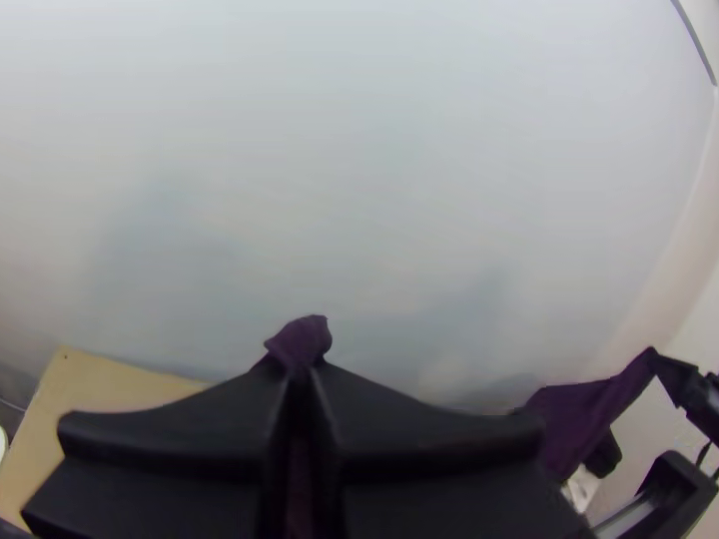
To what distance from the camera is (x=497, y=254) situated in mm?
595

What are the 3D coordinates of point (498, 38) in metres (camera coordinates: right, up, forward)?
(0.214, 0.322, 0.380)

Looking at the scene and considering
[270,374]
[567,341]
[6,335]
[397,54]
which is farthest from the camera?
[567,341]

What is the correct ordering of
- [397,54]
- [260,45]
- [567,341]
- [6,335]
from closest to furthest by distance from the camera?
[260,45], [397,54], [6,335], [567,341]

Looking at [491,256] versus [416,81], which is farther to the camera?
[491,256]

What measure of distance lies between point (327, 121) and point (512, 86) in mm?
289

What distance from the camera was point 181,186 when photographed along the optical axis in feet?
1.322

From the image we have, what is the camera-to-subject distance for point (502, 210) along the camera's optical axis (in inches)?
21.51

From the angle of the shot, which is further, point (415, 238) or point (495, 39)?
point (415, 238)

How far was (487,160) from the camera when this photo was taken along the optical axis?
490 mm

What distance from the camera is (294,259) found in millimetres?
507

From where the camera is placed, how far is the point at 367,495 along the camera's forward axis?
0.038 metres

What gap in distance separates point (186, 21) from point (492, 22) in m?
0.399

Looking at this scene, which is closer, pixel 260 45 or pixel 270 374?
pixel 270 374

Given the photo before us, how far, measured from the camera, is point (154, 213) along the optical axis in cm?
41.1

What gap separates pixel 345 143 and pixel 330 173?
0.151 ft

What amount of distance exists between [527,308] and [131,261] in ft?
2.534

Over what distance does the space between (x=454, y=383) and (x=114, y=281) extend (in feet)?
2.455

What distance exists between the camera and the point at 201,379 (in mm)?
593

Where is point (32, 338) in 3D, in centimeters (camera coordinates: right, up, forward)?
(-65.2, -14.2, 45.1)

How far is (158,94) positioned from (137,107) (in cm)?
3.3

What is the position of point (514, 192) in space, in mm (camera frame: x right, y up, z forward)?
(267, 129, 533)

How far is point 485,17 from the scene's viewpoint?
360 millimetres
